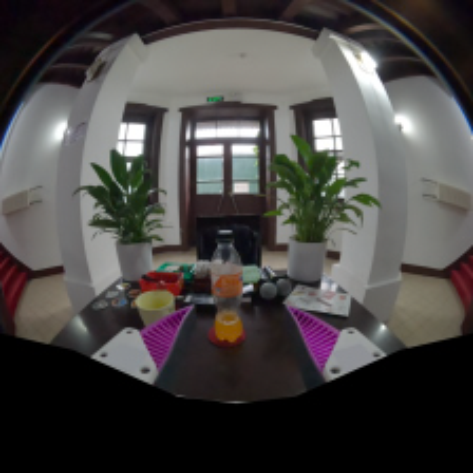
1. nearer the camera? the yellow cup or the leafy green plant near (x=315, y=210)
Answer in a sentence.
The closer one is the yellow cup.
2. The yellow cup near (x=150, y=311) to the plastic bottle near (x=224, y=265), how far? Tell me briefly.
About 0.188 m, straight-line.
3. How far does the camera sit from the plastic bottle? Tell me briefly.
0.326 m or so.
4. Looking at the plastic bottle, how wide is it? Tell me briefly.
0.055 m
